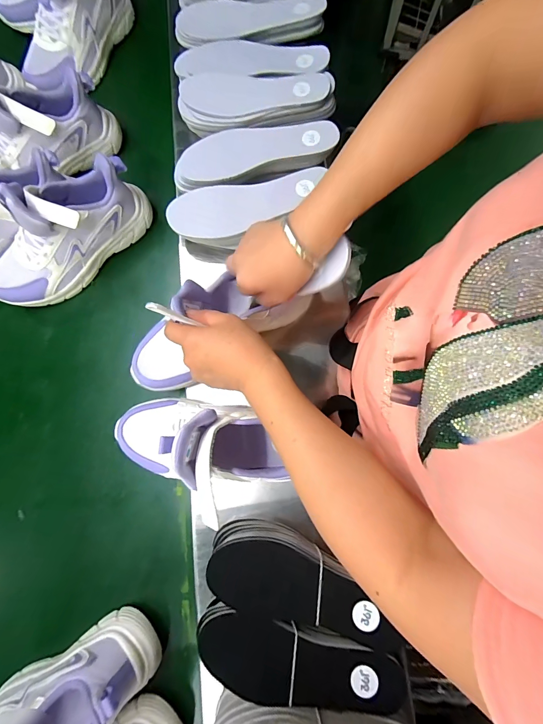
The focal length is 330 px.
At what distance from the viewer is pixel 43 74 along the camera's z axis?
516 millimetres

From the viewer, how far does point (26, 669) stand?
42.3cm

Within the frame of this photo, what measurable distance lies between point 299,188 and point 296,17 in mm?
343

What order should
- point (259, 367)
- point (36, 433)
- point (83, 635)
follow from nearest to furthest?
1. point (259, 367)
2. point (83, 635)
3. point (36, 433)

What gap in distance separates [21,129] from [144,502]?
558 millimetres

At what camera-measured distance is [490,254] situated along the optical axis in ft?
0.57

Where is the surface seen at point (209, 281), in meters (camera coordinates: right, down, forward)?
(-0.099, -0.130, 0.516)

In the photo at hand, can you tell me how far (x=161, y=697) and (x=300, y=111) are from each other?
2.598 ft

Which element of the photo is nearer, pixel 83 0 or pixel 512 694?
pixel 512 694

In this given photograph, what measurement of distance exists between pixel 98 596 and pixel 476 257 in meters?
0.55

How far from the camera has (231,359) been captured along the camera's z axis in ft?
0.95

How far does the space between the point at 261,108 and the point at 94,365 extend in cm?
45.7

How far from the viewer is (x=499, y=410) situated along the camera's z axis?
158 millimetres

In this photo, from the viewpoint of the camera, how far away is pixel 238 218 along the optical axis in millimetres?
441

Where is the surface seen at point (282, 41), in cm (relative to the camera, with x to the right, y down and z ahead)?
(1.7, -54.0, 51.8)

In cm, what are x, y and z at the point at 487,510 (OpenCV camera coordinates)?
(10.1, 6.9, 15.9)

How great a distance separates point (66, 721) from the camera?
0.39m

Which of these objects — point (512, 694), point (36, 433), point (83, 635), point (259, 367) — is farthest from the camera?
point (36, 433)

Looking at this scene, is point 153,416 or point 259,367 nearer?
point 259,367

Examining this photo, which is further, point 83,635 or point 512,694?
point 83,635

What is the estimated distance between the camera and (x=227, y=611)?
36.7 centimetres

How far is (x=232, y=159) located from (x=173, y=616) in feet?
2.04

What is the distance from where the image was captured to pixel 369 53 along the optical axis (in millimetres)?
1161
